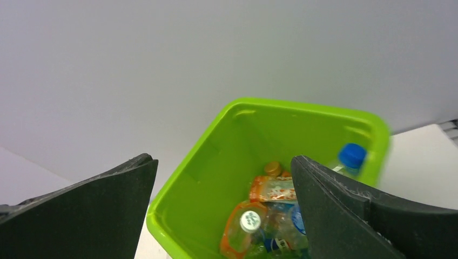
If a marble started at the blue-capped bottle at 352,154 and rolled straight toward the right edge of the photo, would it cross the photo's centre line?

No

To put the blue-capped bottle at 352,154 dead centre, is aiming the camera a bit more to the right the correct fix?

Yes

